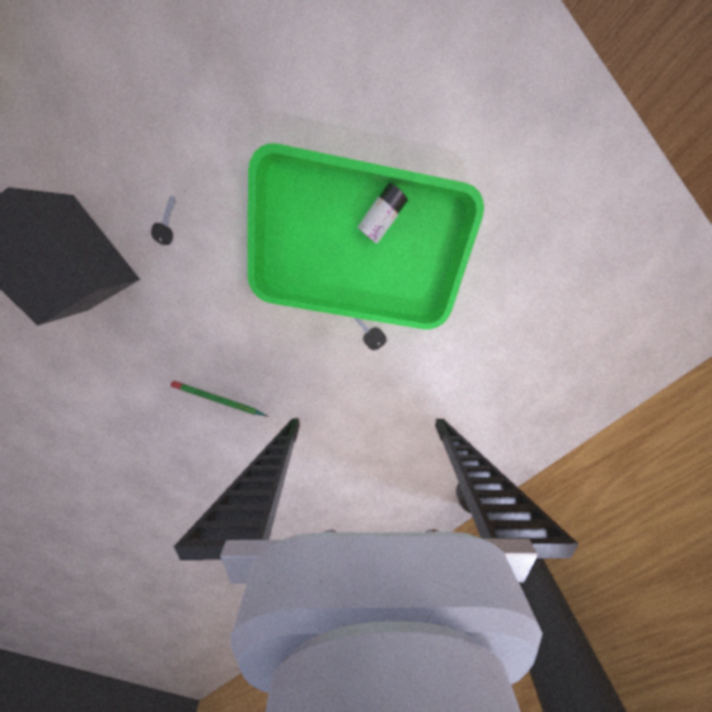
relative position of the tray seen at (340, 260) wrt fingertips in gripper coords The move is 2.3cm to the left, 7.8cm up and 18.5cm forward.
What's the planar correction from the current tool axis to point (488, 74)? Approximately 11.3cm to the right and 23.4cm up.
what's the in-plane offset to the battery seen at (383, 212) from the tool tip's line 2.1cm to the right and 12.4cm up, roughly.
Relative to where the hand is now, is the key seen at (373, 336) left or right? Right, as far as I can tell.
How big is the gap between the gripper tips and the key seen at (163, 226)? Around 30.6cm to the key seen at (163, 226).
